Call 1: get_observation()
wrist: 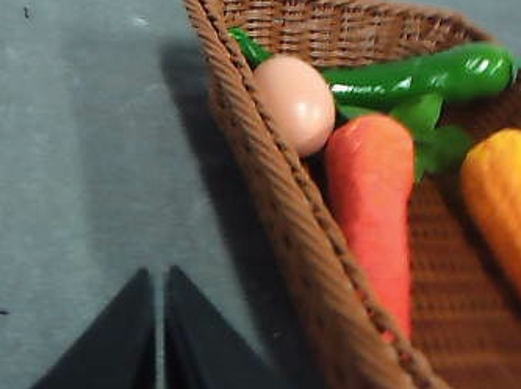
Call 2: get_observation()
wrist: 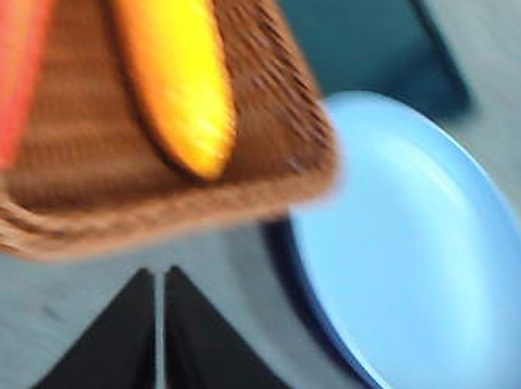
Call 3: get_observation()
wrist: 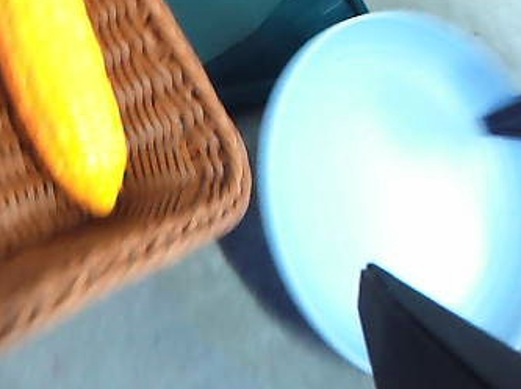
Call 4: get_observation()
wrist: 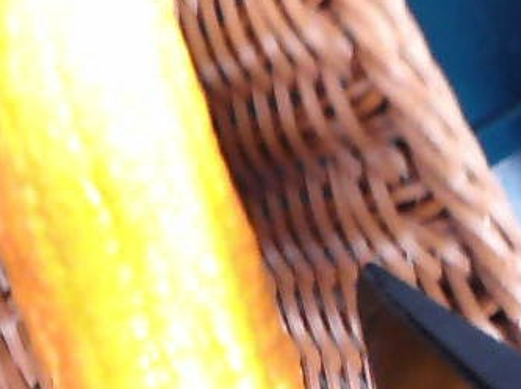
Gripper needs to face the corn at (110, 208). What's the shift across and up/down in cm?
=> 0.9 centimeters to the left and 1.6 centimeters up in the gripper's own frame.
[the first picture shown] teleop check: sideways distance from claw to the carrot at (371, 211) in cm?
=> Best guess: 8.8 centimeters to the right.
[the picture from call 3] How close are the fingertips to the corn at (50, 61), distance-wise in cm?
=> 20.3 centimeters in a straight line.
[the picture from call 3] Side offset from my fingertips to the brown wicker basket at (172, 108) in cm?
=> It comes to 0.5 centimeters to the right.
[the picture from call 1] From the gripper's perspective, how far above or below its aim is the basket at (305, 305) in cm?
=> You need 8.7 centimeters down.
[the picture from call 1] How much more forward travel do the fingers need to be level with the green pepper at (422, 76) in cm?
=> Around 28.1 centimeters forward.
